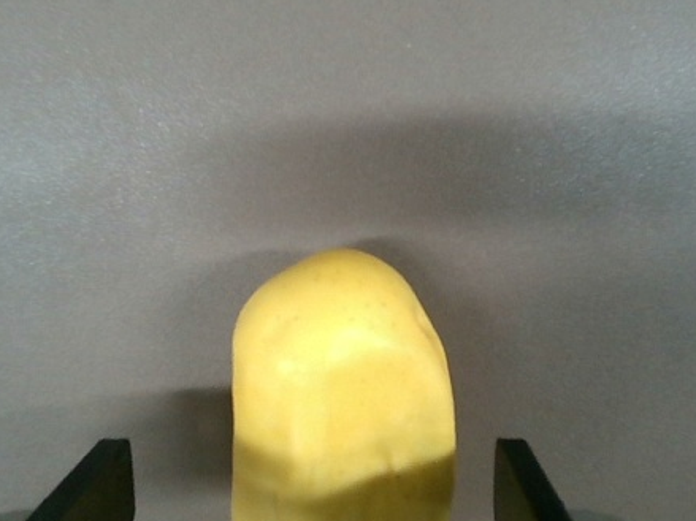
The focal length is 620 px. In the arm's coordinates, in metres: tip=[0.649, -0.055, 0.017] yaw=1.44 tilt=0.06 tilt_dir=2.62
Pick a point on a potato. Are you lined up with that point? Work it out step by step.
Potato: pixel (343, 423)
Going straight down, the gripper lands at: (315, 479)
Error right in the picture ≈ 0.008 m
Error up in the picture ≈ 0.028 m
Picture right, in the arm's axes = (cos(yaw), sin(yaw)) = (cos(1.44), sin(1.44)) = (0.130, 0.991)
Picture up, in the arm's axes = (-sin(yaw), cos(yaw)) = (-0.991, 0.130)
Move = error right · picture right + error up · picture up = 0.008 · (0.130, 0.991) + 0.028 · (-0.991, 0.130) = (-0.027, 0.012) m
Goal = tip + move = (0.649, -0.055) + (-0.027, 0.012) = (0.622, -0.043) m
Length of the move = √((-0.027)² + 0.012²) = 0.030 m
Lined up (within 0.02 m)? 0.030 ≥ 0.02, so no
